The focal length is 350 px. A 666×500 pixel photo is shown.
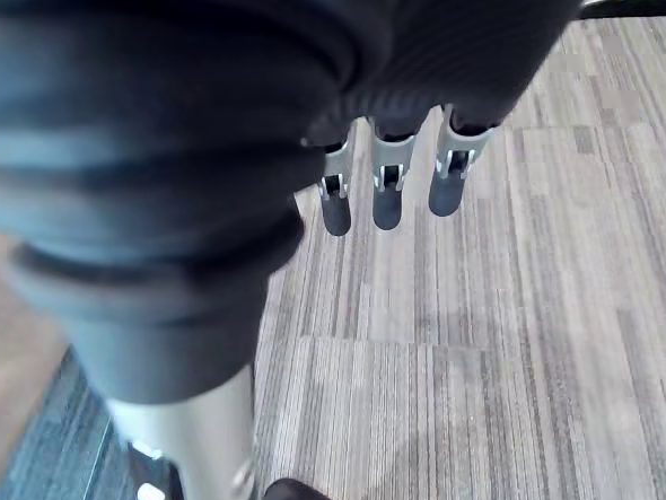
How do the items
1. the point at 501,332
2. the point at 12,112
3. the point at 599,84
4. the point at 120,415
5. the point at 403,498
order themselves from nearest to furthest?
1. the point at 12,112
2. the point at 120,415
3. the point at 403,498
4. the point at 501,332
5. the point at 599,84

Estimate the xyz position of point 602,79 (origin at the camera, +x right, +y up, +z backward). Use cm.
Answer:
(54.8, 34.6, -77.5)

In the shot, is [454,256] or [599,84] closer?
[454,256]

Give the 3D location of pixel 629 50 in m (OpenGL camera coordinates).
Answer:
(0.634, 0.427, -0.813)

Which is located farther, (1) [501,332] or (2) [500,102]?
(1) [501,332]

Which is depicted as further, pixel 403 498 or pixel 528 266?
pixel 528 266

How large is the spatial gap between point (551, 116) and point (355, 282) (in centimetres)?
51.7

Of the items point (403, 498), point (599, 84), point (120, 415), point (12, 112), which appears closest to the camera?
point (12, 112)

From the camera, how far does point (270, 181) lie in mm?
71

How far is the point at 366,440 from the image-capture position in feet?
1.574

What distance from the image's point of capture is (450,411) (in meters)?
0.488

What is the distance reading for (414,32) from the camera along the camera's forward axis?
68 millimetres

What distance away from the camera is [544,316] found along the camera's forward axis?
54.1cm

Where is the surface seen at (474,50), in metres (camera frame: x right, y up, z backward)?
(0.028, 0.039, -0.075)

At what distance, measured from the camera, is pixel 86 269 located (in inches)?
2.55

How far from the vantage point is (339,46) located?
0.212 ft

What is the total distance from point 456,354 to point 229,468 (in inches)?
18.65

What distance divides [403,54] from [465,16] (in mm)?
12

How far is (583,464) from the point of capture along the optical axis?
0.440 meters

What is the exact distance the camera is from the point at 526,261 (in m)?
0.589

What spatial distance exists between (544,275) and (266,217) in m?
0.606

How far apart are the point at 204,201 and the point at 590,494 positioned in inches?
22.52

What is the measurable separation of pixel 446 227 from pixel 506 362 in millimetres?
241
